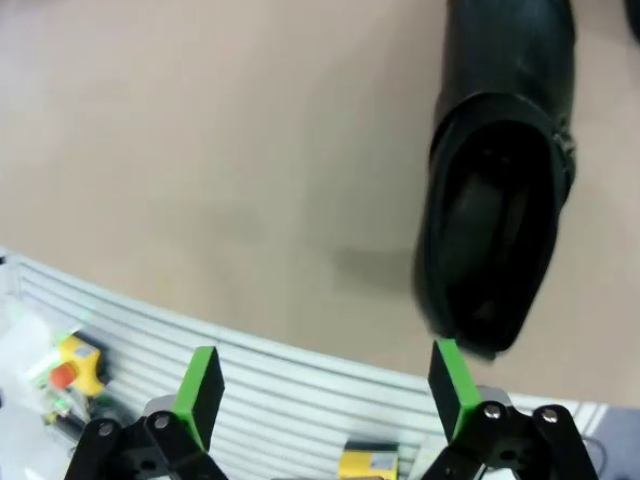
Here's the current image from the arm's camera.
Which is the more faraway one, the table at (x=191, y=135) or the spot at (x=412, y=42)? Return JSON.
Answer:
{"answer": "table at (x=191, y=135)"}
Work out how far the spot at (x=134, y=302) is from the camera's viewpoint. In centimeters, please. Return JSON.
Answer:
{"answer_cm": 53.1}
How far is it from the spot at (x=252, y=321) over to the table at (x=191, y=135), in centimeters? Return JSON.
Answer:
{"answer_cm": 15.7}
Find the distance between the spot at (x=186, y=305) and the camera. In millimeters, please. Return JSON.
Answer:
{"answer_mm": 330}
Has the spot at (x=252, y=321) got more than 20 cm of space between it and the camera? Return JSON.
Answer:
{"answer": true}
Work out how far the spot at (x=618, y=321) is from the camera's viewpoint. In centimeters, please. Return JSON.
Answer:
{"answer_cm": 23.3}
